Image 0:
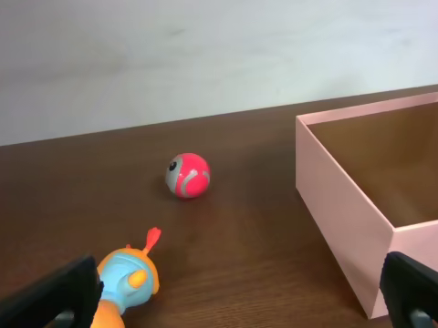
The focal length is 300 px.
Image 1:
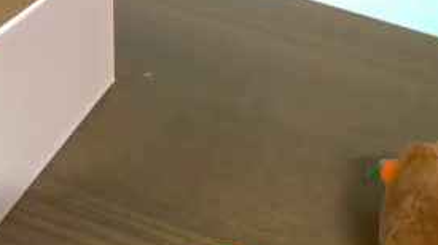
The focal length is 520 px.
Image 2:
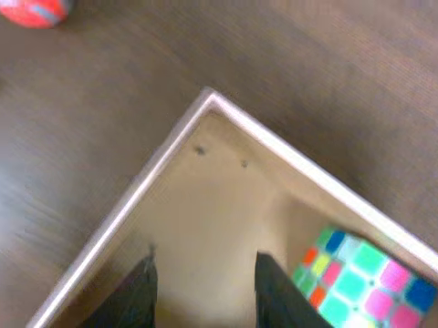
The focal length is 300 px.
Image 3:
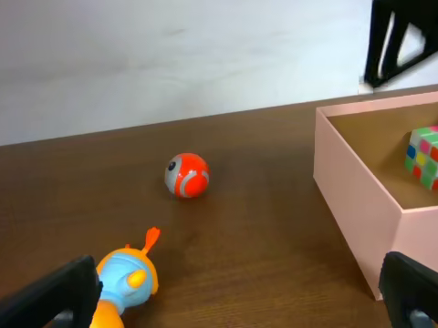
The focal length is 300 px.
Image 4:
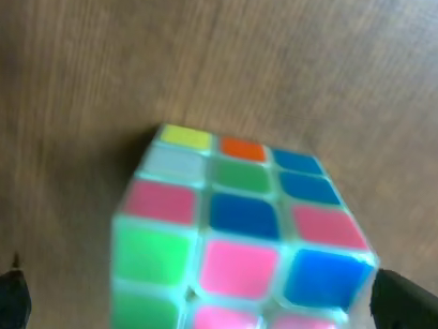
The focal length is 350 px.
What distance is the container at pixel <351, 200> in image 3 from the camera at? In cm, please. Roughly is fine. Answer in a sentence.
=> The scene depth at the container at pixel <351, 200> in image 3 is 28 centimetres.
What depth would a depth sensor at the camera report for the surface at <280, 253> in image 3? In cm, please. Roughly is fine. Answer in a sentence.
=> Relative to the camera, the surface at <280, 253> in image 3 sits at a depth of 30 centimetres.
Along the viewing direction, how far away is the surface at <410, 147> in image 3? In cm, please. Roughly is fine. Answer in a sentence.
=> The z-distance from the camera to the surface at <410, 147> in image 3 is 36 centimetres.
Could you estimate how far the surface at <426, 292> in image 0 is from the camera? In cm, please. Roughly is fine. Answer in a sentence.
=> In camera coordinates, the surface at <426, 292> in image 0 has a depth of 7 centimetres.
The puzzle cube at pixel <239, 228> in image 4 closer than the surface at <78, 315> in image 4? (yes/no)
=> Yes
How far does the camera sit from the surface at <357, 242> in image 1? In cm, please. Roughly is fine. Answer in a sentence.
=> The estimated depth of the surface at <357, 242> in image 1 from the camera is 31 centimetres.
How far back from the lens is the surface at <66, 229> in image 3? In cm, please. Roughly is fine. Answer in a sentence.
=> Along the camera's viewing axis, the surface at <66, 229> in image 3 is 39 centimetres out.
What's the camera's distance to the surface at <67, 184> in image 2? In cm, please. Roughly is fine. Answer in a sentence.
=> The z-distance from the camera to the surface at <67, 184> in image 2 is 23 centimetres.
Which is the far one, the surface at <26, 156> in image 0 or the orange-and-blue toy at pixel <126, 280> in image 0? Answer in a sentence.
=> Of the surface at <26, 156> in image 0 and the orange-and-blue toy at pixel <126, 280> in image 0, the one sitting further away is the surface at <26, 156> in image 0.
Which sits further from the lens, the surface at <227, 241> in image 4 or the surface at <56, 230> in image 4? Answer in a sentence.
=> Of the surface at <56, 230> in image 4 and the surface at <227, 241> in image 4, the one farther from the camera is the surface at <56, 230> in image 4.
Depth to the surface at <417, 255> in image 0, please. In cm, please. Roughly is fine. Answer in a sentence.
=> The surface at <417, 255> in image 0 appears at a camera distance of 20 centimetres.
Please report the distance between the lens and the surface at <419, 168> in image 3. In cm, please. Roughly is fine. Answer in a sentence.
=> The surface at <419, 168> in image 3 is at a depth of 35 centimetres.
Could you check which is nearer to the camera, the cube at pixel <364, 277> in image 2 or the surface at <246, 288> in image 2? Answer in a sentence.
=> Checking the cube at pixel <364, 277> in image 2 against the surface at <246, 288> in image 2, the one with less depth is the cube at pixel <364, 277> in image 2.
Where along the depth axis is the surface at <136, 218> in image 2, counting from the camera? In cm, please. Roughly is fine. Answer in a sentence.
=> The range from the camera to the surface at <136, 218> in image 2 is 23 centimetres.
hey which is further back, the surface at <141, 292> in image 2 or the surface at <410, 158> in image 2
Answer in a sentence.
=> Looking at the surface at <141, 292> in image 2 and the surface at <410, 158> in image 2, the one further back is the surface at <410, 158> in image 2.
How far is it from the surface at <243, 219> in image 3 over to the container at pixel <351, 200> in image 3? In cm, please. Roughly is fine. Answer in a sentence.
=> From the surface at <243, 219> in image 3 to the container at pixel <351, 200> in image 3 it is 13 centimetres.
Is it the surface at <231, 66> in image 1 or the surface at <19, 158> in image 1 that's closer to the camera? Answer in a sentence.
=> Of the two, the surface at <231, 66> in image 1 and the surface at <19, 158> in image 1, the one nearest the camera is the surface at <19, 158> in image 1.
